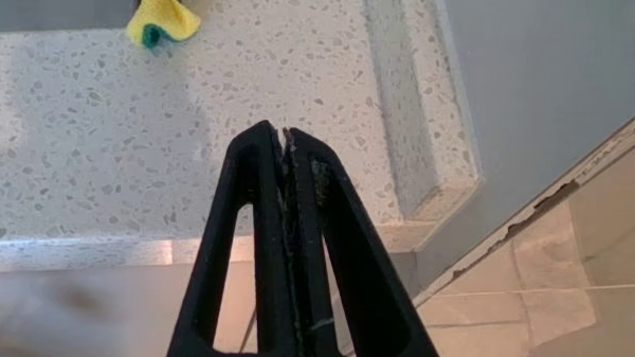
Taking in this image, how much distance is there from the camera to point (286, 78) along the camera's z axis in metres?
0.317

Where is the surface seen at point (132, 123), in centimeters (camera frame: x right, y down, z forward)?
(-8.3, -2.5, 29.5)

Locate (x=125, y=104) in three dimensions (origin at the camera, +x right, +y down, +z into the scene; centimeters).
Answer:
(-8.8, -3.4, 29.8)

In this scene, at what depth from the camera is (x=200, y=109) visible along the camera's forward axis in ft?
0.994

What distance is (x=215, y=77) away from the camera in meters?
0.311

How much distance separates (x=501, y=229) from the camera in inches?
11.10

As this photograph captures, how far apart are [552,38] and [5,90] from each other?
8.87 inches

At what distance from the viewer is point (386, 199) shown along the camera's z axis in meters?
0.304

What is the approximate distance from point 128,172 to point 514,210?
156 millimetres

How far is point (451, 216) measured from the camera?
1.020 feet

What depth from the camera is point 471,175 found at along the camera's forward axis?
0.952 ft

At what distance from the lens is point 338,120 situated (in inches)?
12.31

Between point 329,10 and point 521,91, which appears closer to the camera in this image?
point 521,91

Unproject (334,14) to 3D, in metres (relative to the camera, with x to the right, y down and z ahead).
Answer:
(0.007, -0.080, 0.335)

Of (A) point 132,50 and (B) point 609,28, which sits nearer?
(B) point 609,28

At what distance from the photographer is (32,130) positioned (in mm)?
286

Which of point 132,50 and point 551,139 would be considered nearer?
point 551,139

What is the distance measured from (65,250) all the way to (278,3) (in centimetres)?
15.6

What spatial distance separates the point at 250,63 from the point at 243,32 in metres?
0.017

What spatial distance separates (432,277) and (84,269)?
16.6 centimetres
